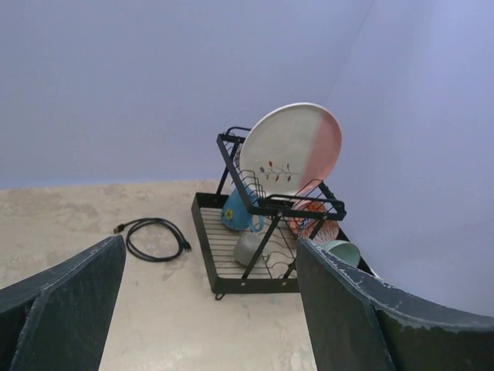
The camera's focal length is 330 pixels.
Input: From the camera, how far is the large round cream-and-pink plate? Measure in cm. Leave out the unit.
Output: 64.0
Input: Would a 9 cm slot accommodate the large round cream-and-pink plate widthwise? (yes/no)
Output: No
Input: Find the depth of the blue cup. Measure in cm. Leave out the unit.
Output: 83.8
